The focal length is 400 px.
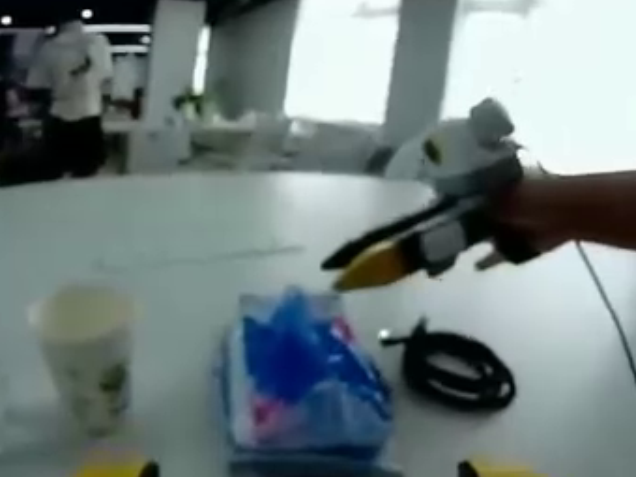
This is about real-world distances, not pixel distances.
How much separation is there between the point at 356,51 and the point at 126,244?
3.679m

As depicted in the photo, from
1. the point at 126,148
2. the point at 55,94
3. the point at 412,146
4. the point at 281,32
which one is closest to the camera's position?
the point at 412,146

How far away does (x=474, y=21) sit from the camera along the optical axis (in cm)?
249.6

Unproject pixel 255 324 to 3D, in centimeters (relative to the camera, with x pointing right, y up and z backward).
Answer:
(-5.0, -6.8, -31.1)

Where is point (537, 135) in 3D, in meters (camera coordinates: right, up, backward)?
(1.402, 0.707, -2.227)

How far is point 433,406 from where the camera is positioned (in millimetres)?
282

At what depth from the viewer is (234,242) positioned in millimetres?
571

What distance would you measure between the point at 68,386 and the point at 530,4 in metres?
3.008

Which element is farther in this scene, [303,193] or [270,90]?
[270,90]

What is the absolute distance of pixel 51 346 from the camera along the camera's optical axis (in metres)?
0.172

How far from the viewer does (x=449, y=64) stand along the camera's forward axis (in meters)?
2.696

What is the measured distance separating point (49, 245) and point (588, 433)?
0.677 metres

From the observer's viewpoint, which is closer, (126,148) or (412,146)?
(412,146)

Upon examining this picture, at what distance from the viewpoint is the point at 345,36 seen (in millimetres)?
3712

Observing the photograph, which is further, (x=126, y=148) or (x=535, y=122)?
(x=126, y=148)

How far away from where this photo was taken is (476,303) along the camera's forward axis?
48.7cm

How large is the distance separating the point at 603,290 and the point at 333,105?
11.892 ft

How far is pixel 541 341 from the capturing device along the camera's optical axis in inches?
16.19

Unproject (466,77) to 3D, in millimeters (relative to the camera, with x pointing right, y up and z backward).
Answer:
(1089, 1221, -2639)

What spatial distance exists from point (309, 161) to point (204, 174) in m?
1.811

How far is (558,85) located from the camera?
2.039 metres

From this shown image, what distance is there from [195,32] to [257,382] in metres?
6.034

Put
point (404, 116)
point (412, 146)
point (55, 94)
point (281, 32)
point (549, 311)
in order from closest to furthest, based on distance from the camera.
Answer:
point (549, 311), point (412, 146), point (55, 94), point (404, 116), point (281, 32)
